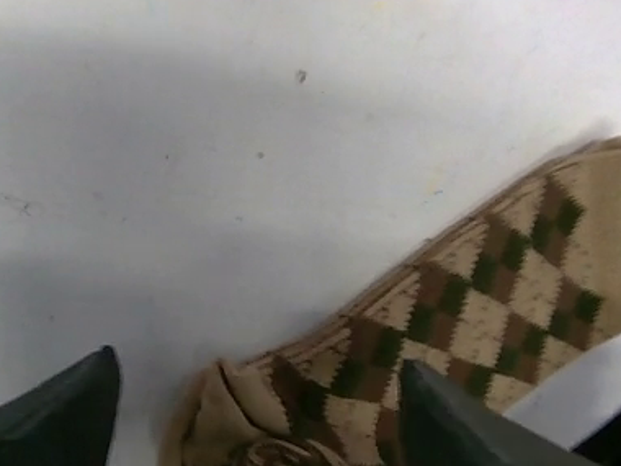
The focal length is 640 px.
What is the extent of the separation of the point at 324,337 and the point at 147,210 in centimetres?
6.7

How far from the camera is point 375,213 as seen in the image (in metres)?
0.20

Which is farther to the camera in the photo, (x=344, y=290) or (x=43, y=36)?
(x=344, y=290)

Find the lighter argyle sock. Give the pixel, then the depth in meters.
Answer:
(499, 282), 0.218 meters

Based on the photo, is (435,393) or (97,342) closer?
(435,393)

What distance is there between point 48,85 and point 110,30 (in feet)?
0.06

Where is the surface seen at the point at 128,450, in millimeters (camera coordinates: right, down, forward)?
(-51, 61, 171)

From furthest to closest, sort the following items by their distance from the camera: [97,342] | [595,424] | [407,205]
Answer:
[595,424] → [407,205] → [97,342]

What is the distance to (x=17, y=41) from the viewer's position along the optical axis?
0.14 meters

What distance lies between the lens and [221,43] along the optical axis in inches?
6.25

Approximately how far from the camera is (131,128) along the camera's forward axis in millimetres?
152

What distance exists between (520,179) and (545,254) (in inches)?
1.10

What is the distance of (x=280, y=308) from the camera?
0.19 m

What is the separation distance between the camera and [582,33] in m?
0.22

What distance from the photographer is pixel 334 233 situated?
0.19 m

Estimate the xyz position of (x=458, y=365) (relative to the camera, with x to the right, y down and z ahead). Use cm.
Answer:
(5.0, 4.5, 21.7)

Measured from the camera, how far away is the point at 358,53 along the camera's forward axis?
0.18 m
